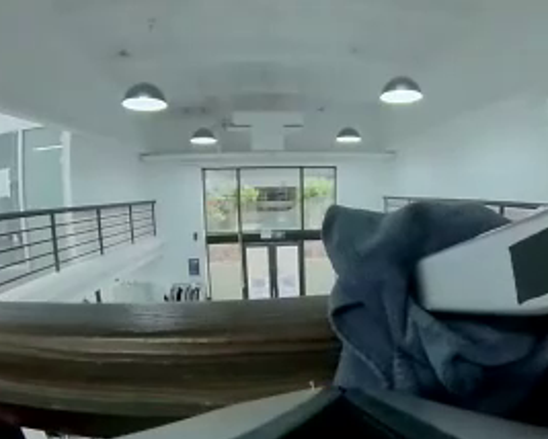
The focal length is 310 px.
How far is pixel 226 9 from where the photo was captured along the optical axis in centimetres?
359.2

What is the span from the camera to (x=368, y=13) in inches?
137.35

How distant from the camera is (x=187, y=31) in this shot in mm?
4016

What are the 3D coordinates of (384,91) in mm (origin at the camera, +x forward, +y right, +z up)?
(3359, 1250, 1535)

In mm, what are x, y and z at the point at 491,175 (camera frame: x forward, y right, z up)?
(3613, 2966, 666)

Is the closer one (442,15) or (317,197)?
(442,15)

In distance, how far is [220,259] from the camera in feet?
26.893

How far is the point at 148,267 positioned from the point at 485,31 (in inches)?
330.85

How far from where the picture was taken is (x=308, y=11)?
3590 millimetres

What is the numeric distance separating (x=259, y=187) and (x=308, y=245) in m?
1.988

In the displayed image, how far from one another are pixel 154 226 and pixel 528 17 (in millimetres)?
8209

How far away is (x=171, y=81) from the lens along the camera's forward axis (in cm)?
534.3

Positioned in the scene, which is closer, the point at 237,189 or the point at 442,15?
the point at 442,15

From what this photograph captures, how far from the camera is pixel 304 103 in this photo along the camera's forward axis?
248.80 inches

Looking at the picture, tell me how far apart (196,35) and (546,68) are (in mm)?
4368

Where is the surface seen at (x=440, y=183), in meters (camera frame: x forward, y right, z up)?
(5.033, 2.950, 0.690)

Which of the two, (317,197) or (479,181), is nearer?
(479,181)

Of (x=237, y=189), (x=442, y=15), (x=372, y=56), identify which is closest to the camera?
(x=442, y=15)

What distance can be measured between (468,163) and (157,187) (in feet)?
22.704

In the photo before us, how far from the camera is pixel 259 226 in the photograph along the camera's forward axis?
26.722 feet

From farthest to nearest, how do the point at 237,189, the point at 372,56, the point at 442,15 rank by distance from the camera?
1. the point at 237,189
2. the point at 372,56
3. the point at 442,15

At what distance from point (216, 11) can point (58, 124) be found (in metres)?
2.673

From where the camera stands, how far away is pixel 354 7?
3412mm
